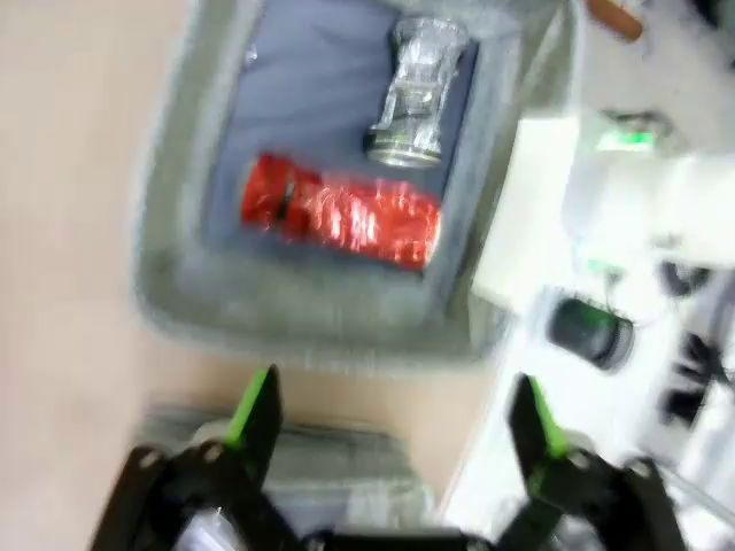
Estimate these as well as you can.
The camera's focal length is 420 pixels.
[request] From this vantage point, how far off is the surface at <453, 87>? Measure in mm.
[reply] It's roughly 288 millimetres from the lens.
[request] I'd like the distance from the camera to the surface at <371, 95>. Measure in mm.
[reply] 278 millimetres from the camera.
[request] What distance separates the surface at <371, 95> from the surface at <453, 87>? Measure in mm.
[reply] It comes to 64 millimetres.
